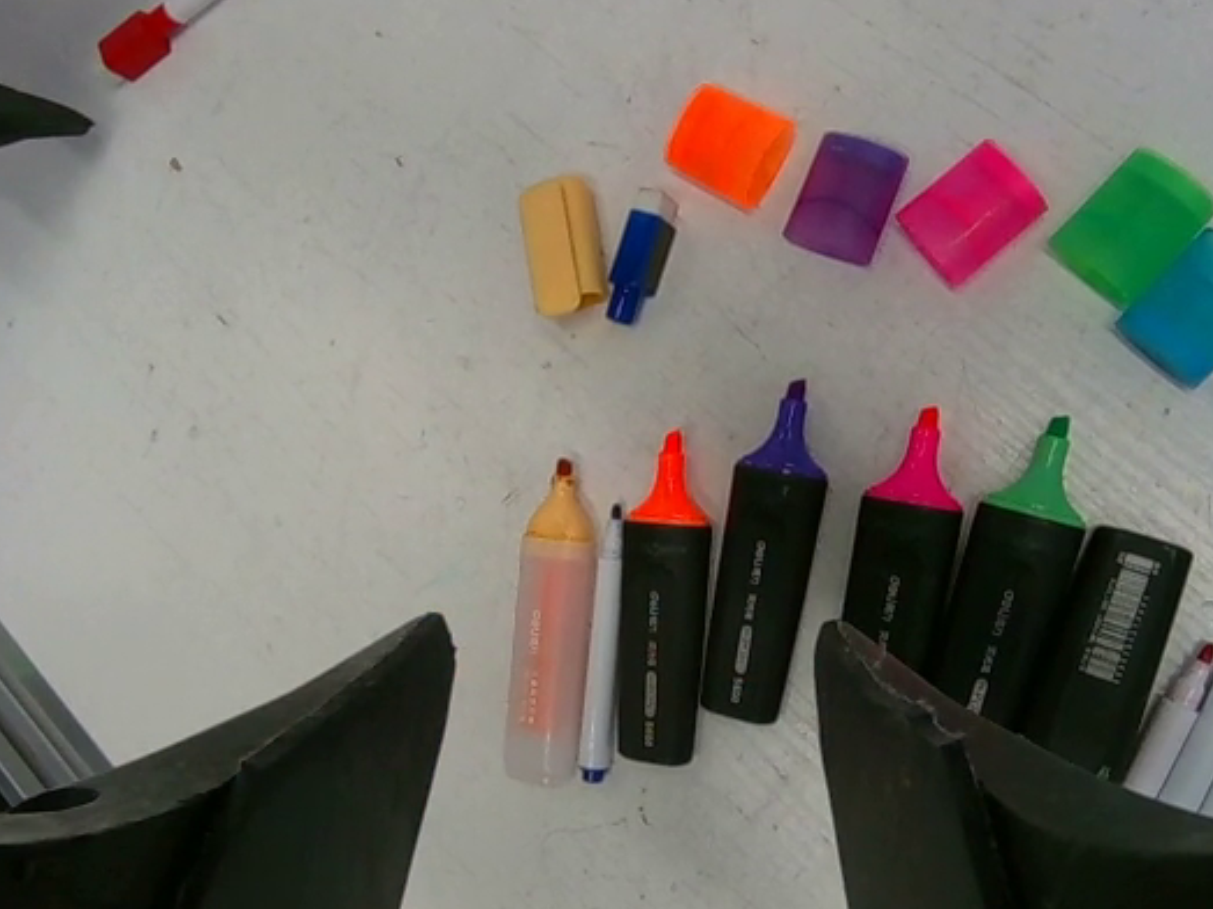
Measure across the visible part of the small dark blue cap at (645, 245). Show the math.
Actual size: about 4.0 cm
Opposite edges: (621, 324), (661, 193)
Apparent size = sqrt((661 - 621)^2 + (324 - 193)^2) = 137 px
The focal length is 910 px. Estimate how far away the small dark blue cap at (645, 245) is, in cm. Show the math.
Depth = focal length * actual size / apparent size = 910 * 4.0 / 137 = 26.6 cm
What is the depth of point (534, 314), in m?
0.299
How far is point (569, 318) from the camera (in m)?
0.295
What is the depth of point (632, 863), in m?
0.290
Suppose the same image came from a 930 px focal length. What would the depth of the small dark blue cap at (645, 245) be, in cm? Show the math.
Depth = focal length * actual size / apparent size = 930 * 4.0 / 137 = 27.2 cm
